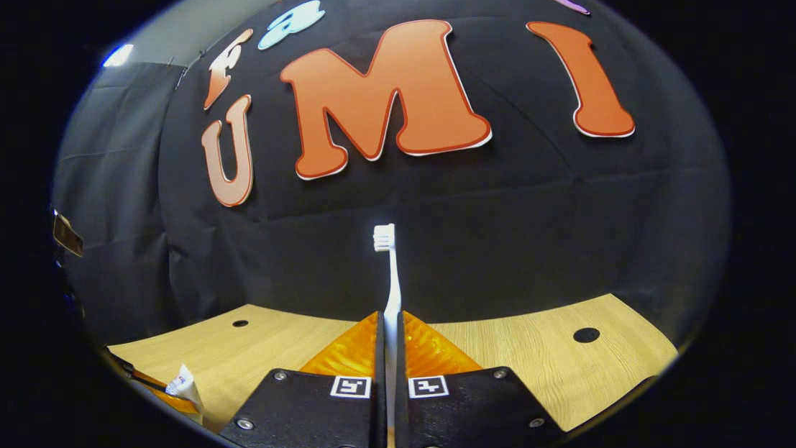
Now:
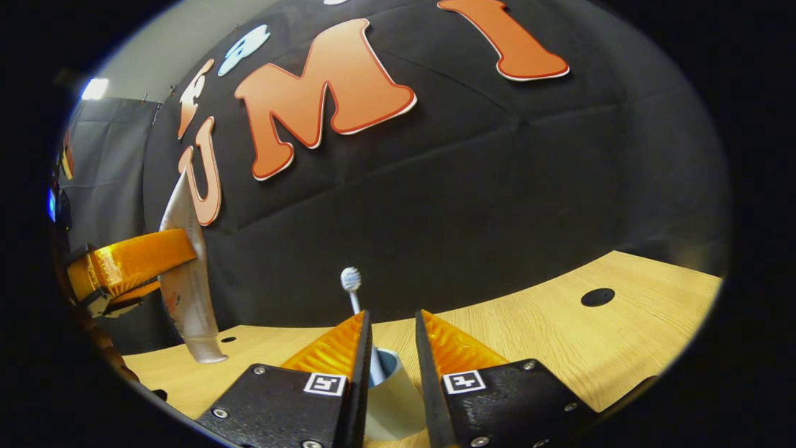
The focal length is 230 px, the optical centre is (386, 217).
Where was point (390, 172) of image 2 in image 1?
[447, 201]
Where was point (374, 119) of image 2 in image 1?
[446, 146]
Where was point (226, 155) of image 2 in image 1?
[262, 141]
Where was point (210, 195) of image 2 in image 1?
[239, 178]
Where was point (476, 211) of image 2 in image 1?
[513, 249]
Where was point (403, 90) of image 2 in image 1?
[480, 121]
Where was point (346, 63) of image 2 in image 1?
[422, 72]
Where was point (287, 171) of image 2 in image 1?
[336, 177]
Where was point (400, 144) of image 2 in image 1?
[464, 176]
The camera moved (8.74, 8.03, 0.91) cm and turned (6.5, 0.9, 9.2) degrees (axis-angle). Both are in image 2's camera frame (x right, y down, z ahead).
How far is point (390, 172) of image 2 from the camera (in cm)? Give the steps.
In image 1: (447, 201)
Lens distortion: small
Corrected for the turn = (447, 201) rotated by (-6.5, -0.9, -9.2) degrees = (442, 218)
Shift in x = 442 - 390 = 52 px
Pixels from centre = 442 - 386 = 56 px
Depth = (focal length · move right - pixels from centre · move ahead) / shift = (230 · 8.74 - 56 · 0.91) / 52 = (2010.2 - 50.96) / 52 = 1959.24 / 52 = 37.7 cm
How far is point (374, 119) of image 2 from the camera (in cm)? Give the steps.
In image 1: (446, 146)
Lens distortion: too large to triangulate
Depth by eye ≈ 35.2 cm
